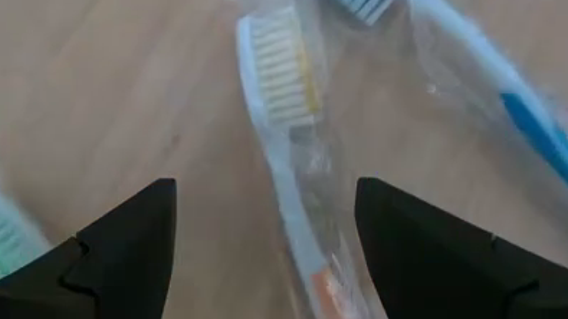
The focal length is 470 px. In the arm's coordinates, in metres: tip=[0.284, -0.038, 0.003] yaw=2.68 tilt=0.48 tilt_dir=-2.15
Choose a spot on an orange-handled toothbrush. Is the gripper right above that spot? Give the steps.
Orange-handled toothbrush: pixel (292, 160)
Where the gripper would land: (258, 191)
Gap right in the picture ≈ 0.008 m
Gap up in the picture ≈ 0.008 m
Picture right, in the arm's axes = (cos(yaw), sin(yaw)) = (cos(2.68), sin(2.68)) = (-0.895, 0.445)
Picture up, in the arm's axes = (-sin(yaw), cos(yaw)) = (-0.445, -0.895)
Move = gap right * picture right + gap up * picture up = 0.008 * (-0.895, 0.445) + 0.008 * (-0.445, -0.895) = (-0.011, -0.004) m
Target = tip + move = (0.284, -0.038) + (-0.011, -0.004) = (0.273, -0.042) m
Distance to move = sqrt((-0.011)^2 + (-0.004)^2) = 0.012 m
Lined up (within 0.02 m)? 0.012 < 0.02, so yes
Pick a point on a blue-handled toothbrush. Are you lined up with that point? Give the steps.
Blue-handled toothbrush: pixel (539, 131)
Where the gripper would land: (258, 191)
Gap right in the picture ≈ 0.069 m
Gap up in the picture ≈ 0.016 m
Picture right, in the arm's axes = (cos(yaw), sin(yaw)) = (cos(2.68), sin(2.68)) = (-0.895, 0.445)
Picture up, in the arm's axes = (-sin(yaw), cos(yaw)) = (-0.445, -0.895)
Move = gap right * picture right + gap up * picture up = 0.069 * (-0.895, 0.445) + 0.016 * (-0.445, -0.895) = (-0.069, 0.016) m
Target = tip + move = (0.284, -0.038) + (-0.069, 0.016) = (0.215, -0.022) m
Distance to move = sqrt((-0.069)^2 + 0.016^2) = 0.071 m
Lined up (within 0.02 m)? 0.071 >= 0.02, so no
